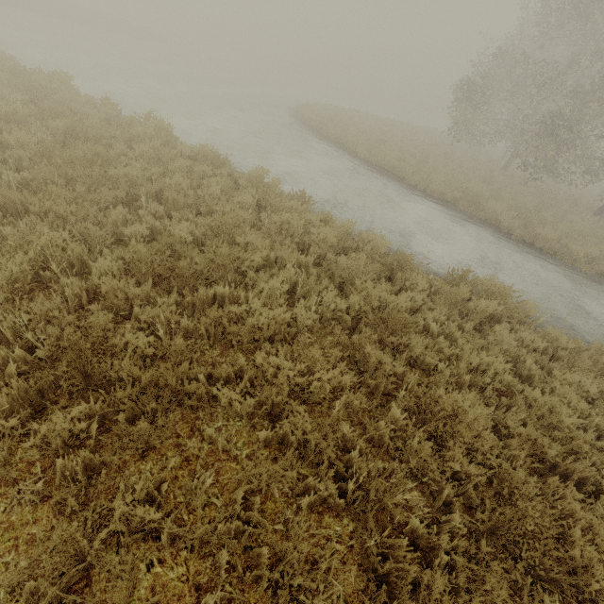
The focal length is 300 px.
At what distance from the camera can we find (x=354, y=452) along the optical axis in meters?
3.07

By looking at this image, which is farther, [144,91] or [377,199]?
[144,91]

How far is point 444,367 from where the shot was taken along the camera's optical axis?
446 cm

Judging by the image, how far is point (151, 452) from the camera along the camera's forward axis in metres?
2.88

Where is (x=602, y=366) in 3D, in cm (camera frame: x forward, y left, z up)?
(524, -521, -112)

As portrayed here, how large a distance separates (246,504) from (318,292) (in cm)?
339

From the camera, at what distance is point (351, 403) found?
3.73m

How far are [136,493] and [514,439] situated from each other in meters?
4.05

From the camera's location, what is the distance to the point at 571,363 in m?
5.20

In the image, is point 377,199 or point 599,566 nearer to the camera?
point 599,566

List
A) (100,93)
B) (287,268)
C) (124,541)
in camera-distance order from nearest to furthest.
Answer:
(124,541)
(287,268)
(100,93)

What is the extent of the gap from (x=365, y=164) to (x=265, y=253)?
11.7m

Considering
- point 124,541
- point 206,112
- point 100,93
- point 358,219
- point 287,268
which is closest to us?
point 124,541

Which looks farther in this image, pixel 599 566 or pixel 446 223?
pixel 446 223

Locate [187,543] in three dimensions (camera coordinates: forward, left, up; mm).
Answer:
(2328, 884, -1859)

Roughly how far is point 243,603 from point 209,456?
1.13 m

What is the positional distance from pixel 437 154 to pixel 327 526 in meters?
23.3

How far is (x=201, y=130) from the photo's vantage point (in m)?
12.6

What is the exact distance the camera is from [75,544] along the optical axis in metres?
2.04

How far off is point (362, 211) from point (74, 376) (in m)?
8.81

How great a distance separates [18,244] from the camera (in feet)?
12.2

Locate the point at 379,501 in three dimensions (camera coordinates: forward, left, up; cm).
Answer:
(292, -75, -193)

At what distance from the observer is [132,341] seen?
10.6 ft
